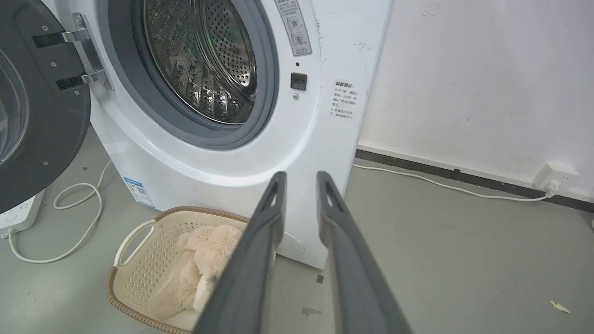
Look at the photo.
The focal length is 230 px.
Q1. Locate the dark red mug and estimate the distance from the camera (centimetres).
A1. Not visible

